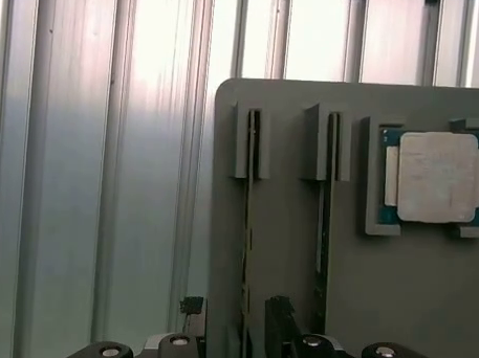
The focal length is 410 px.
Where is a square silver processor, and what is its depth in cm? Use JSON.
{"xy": [438, 163], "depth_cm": 19.5}
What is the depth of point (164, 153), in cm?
21.2
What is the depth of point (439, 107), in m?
0.207
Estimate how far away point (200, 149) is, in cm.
21.3
